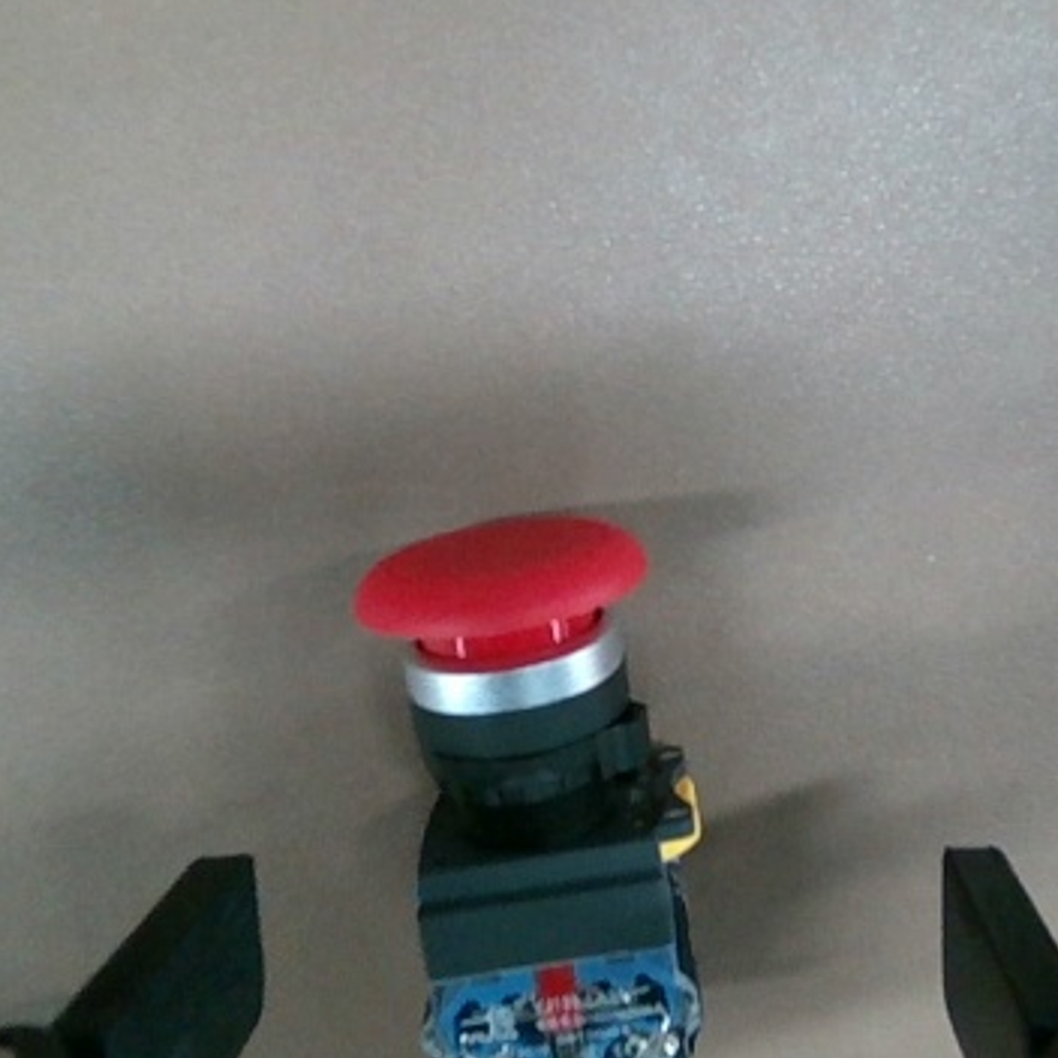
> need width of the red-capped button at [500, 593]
1.4 in
